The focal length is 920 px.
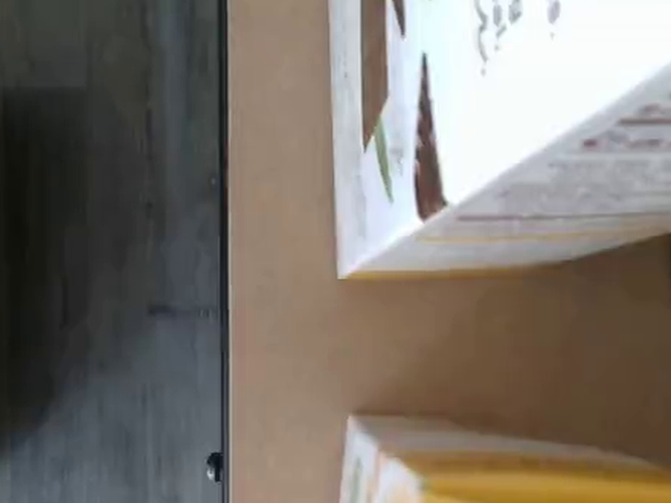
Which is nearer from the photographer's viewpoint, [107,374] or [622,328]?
[622,328]

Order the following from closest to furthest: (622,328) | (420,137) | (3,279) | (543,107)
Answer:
(543,107) → (420,137) → (622,328) → (3,279)

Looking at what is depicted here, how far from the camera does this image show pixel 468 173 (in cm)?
11.1

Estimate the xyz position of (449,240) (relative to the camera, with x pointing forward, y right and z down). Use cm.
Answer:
(16.0, 2.0, -0.2)

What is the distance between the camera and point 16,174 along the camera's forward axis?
0.96m

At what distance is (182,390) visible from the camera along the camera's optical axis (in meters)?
0.95

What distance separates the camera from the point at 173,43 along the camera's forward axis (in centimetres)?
99.7

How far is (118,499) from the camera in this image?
3.059 ft

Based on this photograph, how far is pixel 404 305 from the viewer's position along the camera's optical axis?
251 millimetres

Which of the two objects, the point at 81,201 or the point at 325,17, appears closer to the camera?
the point at 325,17

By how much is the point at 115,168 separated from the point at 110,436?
0.926ft

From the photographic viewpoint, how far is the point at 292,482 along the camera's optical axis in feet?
0.80

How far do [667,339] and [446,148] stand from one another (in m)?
0.16

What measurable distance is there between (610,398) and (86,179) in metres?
0.80

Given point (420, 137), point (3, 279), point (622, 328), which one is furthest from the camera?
point (3, 279)

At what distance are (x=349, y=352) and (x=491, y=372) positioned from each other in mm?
39

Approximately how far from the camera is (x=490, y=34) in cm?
9.8

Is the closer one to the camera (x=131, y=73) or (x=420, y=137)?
(x=420, y=137)

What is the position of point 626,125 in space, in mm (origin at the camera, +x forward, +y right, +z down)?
(79, 24, -11)

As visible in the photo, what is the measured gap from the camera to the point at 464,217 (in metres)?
0.13

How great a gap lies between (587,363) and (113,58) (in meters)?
0.83

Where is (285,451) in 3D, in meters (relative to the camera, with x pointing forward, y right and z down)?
(0.244, -0.013, 0.054)
